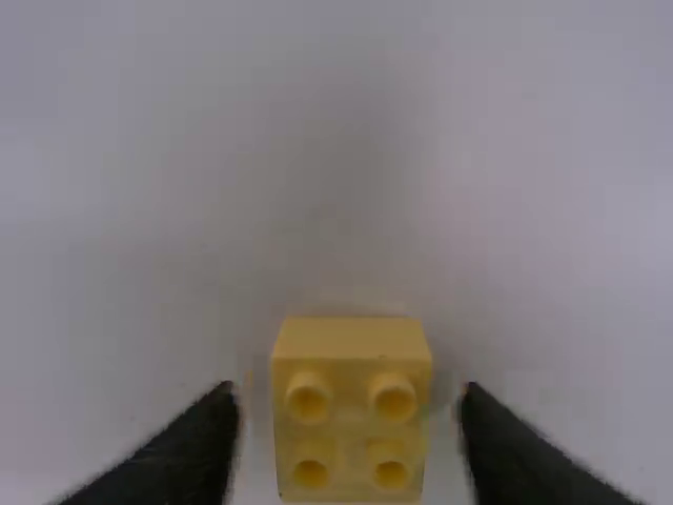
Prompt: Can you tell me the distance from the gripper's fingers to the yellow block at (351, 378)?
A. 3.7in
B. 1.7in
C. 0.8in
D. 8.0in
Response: C

